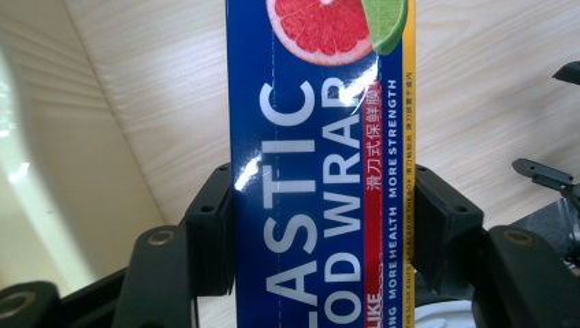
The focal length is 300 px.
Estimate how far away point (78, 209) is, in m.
0.14
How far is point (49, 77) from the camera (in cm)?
16.7
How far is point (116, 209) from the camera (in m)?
0.18
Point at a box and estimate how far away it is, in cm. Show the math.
Position in the image: (320, 82)
Edges: (233, 164), (413, 164)
Size in pixels = 413 - 233 = 180 px
Real size ≈ 5.0 cm
Distance = focal length * real size / size in pixels = 300 * 5.0 / 180 = 8.3 cm
